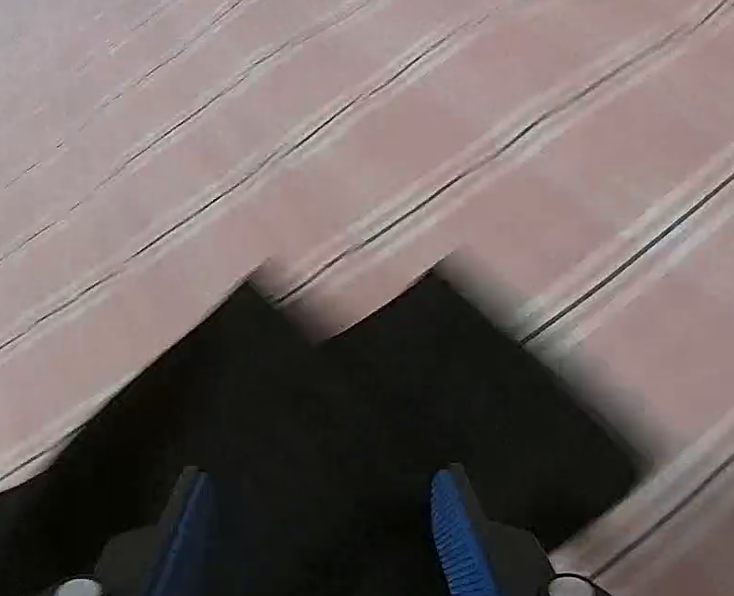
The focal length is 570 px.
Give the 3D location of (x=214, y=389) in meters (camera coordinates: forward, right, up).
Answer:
(0.218, -0.060, -0.036)

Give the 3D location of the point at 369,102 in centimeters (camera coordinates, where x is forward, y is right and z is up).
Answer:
(28.6, 0.2, 10.2)

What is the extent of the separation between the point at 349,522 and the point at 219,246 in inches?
5.66

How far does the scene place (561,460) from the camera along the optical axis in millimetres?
170

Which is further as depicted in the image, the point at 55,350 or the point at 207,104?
the point at 207,104

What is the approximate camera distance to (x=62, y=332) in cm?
26.4

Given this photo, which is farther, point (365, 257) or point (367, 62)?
point (367, 62)

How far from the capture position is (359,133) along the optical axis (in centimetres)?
27.5

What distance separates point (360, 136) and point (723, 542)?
23.3 centimetres

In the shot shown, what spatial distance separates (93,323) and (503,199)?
0.660 feet

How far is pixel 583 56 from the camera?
0.265 meters

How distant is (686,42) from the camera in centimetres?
25.3

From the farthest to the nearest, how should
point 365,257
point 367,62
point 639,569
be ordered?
point 367,62, point 365,257, point 639,569

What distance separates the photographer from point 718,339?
174 millimetres

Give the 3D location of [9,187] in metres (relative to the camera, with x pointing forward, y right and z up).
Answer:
(0.371, -0.271, 0.090)

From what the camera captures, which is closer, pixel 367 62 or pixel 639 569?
pixel 639 569

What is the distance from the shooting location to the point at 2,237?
1.099 feet

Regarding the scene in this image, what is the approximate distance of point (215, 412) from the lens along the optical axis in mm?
211

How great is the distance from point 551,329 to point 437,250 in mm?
56

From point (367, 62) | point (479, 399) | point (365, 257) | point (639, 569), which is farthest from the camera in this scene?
point (367, 62)

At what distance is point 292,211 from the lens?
0.259 m

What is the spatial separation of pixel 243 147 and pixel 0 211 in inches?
8.35

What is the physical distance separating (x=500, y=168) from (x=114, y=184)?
0.224m
